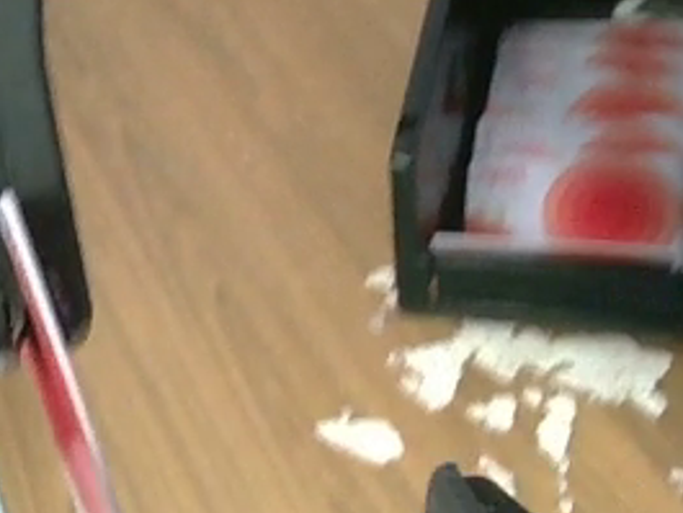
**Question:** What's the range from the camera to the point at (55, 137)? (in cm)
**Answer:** 11.5 cm

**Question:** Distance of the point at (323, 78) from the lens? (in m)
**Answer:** 0.527 m

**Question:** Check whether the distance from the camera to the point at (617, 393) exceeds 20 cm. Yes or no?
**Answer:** Yes

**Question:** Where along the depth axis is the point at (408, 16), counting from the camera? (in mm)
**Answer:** 534 mm

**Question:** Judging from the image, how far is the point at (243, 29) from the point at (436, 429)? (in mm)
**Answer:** 260 mm

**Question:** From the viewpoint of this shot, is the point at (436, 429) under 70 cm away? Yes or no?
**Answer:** Yes

